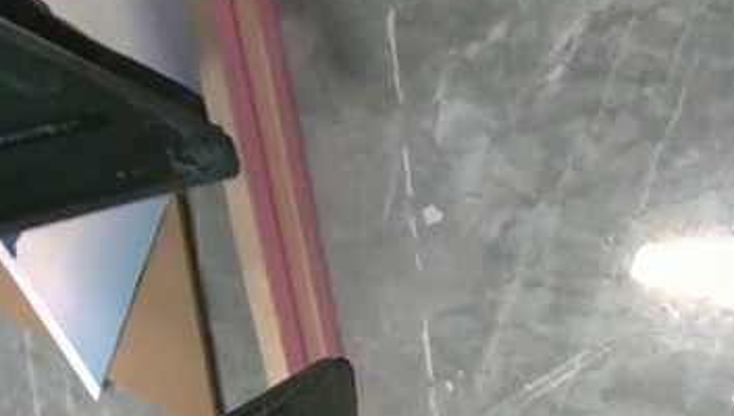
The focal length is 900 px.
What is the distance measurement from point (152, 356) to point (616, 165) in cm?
29.6

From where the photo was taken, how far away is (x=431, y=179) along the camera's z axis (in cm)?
28.0

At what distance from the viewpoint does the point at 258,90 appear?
0.315 meters

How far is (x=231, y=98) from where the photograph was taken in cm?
31.3

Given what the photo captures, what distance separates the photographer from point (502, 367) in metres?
0.280

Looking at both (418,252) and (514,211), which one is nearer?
(514,211)

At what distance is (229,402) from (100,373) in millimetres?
112

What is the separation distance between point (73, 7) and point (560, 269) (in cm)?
25.1

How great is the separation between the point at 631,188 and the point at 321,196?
0.130 meters

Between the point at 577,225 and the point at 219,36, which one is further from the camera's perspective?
the point at 219,36

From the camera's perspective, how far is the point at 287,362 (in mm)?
343

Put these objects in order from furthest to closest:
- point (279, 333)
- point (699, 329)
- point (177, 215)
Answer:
point (177, 215) > point (279, 333) > point (699, 329)

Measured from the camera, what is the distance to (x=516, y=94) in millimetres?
244

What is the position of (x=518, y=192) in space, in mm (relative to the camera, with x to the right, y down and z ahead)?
(43, -5, 254)

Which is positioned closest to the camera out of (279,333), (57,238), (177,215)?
(279,333)

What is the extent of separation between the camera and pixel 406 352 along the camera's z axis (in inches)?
12.41

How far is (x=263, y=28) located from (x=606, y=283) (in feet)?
0.468

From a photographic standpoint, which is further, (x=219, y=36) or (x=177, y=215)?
(x=177, y=215)

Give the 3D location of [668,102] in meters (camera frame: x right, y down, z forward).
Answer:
(0.071, -0.026, 0.208)

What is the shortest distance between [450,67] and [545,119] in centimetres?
3.5

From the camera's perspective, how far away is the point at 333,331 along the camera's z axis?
1.122 feet

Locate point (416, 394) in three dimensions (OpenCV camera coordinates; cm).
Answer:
(1.8, 6.5, 31.8)

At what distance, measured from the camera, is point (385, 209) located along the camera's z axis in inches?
11.83
